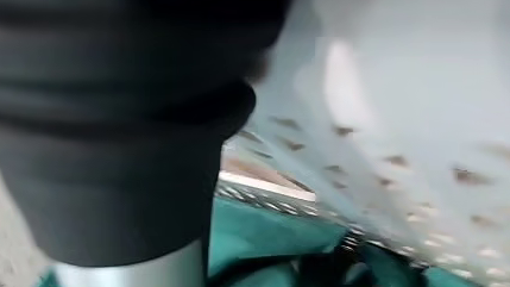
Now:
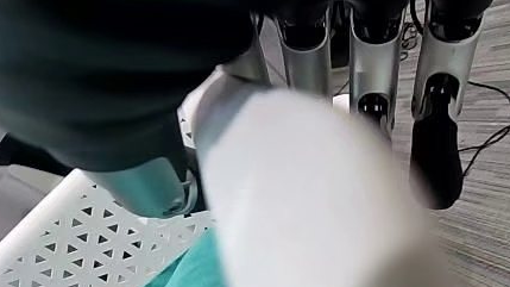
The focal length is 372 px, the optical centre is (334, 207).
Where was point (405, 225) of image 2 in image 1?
moved
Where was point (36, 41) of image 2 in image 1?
on the gripper
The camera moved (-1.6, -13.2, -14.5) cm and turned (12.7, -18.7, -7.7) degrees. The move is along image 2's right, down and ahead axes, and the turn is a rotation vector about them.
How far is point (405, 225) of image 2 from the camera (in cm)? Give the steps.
In image 1: it moved, so can't triangulate
Estimated depth ≈ 5.8 cm
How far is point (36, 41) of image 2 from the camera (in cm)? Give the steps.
In image 1: it moves with the camera, so can't triangulate
Estimated depth ≈ 5.2 cm
